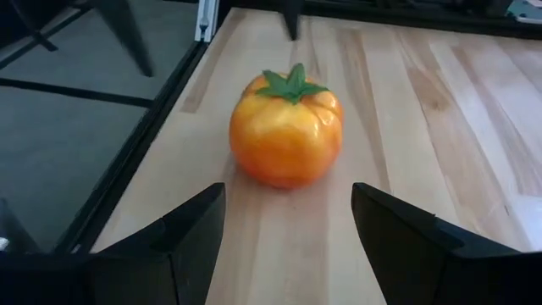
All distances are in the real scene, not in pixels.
distance pixel 44,217 to pixel 440,98: 35.1 cm.
pixel 440,98 distance from viewpoint: 28.4 cm.
which farther pixel 462,22 or pixel 44,217: Pixel 462,22.
sensor-to-pixel 81,181 distance: 19.3 cm.
pixel 450,115 z-depth: 26.5 cm.
